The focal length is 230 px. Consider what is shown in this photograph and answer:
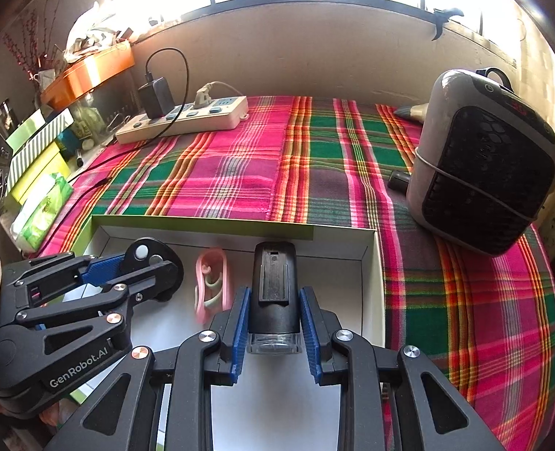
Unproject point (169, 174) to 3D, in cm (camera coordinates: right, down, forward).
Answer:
(-12.8, -6.2, 24.1)

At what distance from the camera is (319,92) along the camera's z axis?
0.401 metres

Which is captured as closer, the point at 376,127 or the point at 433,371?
the point at 433,371

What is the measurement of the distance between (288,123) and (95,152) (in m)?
0.426

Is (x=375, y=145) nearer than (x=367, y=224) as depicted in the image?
No

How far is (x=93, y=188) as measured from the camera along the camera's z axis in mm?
245

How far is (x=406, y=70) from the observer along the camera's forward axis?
30.7 cm

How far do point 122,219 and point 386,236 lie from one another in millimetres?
218

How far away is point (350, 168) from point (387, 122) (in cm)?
15.2

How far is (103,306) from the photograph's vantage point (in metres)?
0.079

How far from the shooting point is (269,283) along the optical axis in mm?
115

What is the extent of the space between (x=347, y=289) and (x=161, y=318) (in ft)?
0.428

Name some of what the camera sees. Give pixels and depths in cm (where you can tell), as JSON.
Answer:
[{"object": "black charger", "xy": [157, 98], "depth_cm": 28.8}, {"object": "grey heater", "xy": [486, 163]}, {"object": "white button", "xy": [141, 251], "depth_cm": 13.7}, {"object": "pink clip", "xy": [212, 279], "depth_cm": 13.7}]

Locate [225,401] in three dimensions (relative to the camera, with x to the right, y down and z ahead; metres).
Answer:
(-0.030, 0.103, 0.100)

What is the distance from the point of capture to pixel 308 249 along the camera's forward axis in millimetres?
147

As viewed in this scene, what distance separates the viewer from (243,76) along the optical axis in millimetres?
403

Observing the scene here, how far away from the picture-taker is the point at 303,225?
131 mm
